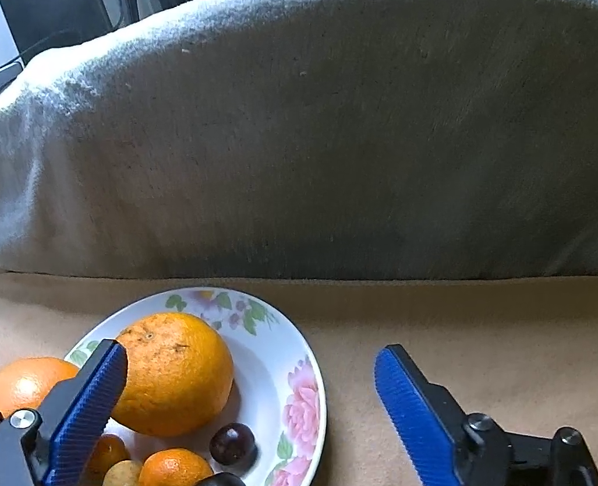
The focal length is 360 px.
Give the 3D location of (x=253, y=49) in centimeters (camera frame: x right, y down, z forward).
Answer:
(-1.8, -8.5, 14.2)

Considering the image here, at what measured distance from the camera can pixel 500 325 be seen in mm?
182

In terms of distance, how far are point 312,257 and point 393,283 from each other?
5.3 centimetres

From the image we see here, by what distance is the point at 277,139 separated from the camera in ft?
0.554

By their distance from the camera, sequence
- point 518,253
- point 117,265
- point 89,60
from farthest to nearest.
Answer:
point 117,265, point 518,253, point 89,60

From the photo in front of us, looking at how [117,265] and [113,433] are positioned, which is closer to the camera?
[113,433]

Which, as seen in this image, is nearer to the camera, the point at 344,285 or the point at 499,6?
the point at 499,6

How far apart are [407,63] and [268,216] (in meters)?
0.111

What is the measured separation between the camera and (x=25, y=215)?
22.3cm

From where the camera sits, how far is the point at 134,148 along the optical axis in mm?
180

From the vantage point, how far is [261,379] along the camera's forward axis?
0.600ft

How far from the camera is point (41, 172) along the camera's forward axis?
0.640 ft

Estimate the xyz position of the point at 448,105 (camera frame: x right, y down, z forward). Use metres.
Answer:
(0.068, -0.060, 0.142)

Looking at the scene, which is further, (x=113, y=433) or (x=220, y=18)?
(x=113, y=433)

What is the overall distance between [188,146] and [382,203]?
105mm

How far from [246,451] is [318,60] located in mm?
180

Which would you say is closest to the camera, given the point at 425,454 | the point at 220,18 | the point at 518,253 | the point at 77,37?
the point at 425,454

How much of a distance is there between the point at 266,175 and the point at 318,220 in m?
0.038

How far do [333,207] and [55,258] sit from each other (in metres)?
0.232

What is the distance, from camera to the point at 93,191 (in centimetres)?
19.9

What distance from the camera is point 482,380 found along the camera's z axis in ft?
0.536

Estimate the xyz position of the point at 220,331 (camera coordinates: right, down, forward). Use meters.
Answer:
(-0.046, 0.053, 0.207)

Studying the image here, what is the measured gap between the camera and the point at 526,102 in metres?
0.130
